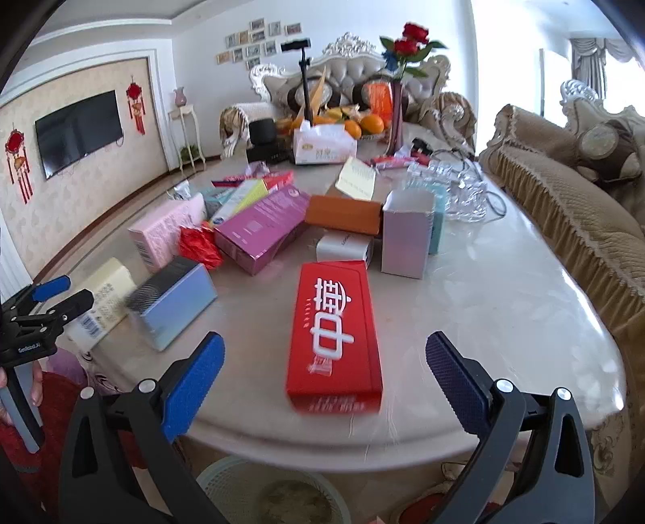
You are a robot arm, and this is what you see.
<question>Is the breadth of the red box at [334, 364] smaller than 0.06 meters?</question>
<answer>Yes.</answer>
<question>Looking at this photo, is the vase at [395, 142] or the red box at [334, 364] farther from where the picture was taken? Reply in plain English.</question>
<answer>Out of the vase at [395, 142] and the red box at [334, 364], the one further from the camera is the vase.</answer>
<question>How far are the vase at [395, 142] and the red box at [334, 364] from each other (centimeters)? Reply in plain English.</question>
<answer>Measured in 3D, the distance from the vase at [395, 142] to the red box at [334, 364] is 53.9 centimeters.</answer>
